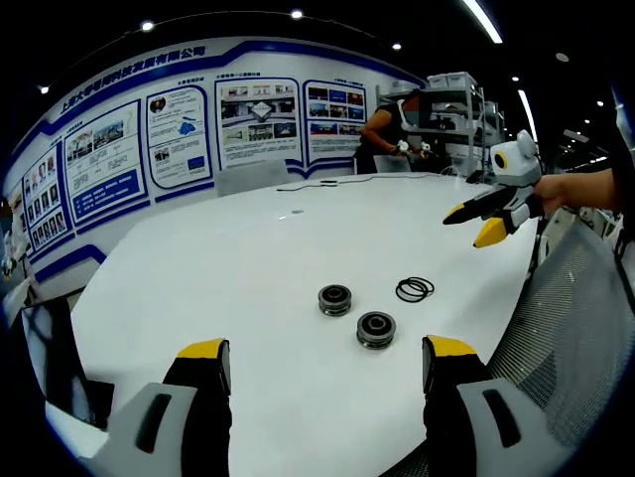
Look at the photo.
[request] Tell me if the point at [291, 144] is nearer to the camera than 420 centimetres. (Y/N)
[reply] Y
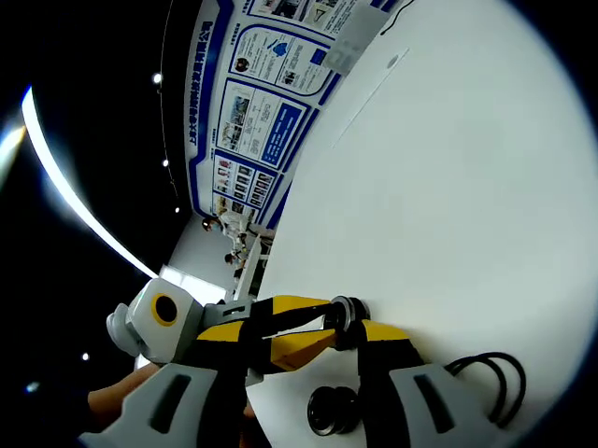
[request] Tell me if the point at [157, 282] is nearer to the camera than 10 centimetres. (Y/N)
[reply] N
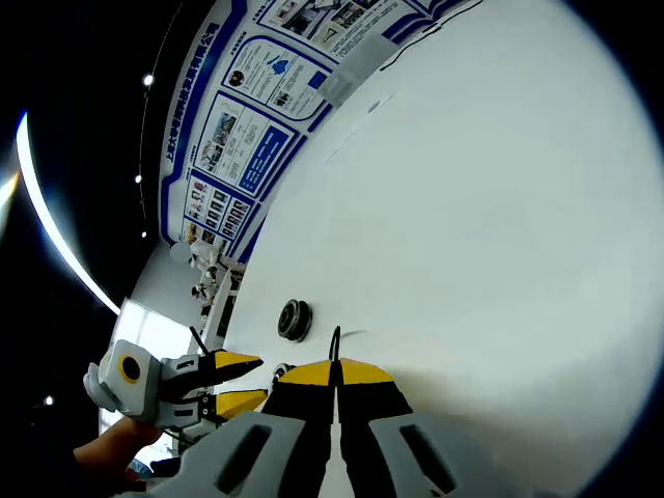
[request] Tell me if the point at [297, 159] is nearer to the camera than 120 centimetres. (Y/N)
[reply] N
